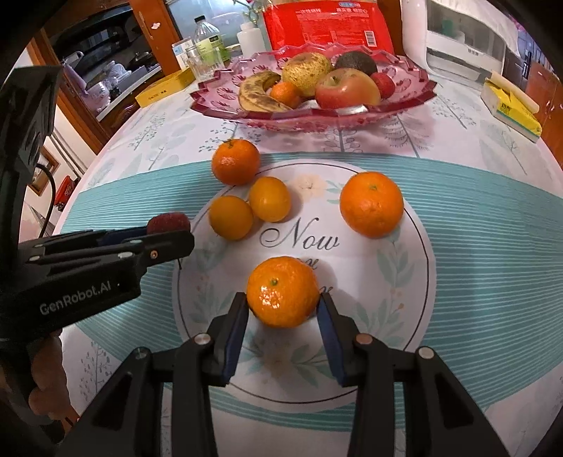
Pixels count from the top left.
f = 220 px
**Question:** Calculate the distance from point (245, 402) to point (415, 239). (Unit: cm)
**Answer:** That's roughly 16.6 centimeters.

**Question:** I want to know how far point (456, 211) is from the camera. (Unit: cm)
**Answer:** 14.1 centimeters or so.

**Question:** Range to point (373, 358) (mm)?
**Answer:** It's 65 millimeters away.

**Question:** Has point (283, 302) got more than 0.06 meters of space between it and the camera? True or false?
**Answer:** True.

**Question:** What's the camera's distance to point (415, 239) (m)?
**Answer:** 0.140 meters from the camera.

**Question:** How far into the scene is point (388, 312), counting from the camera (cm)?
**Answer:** Estimated at 12.1 centimeters.

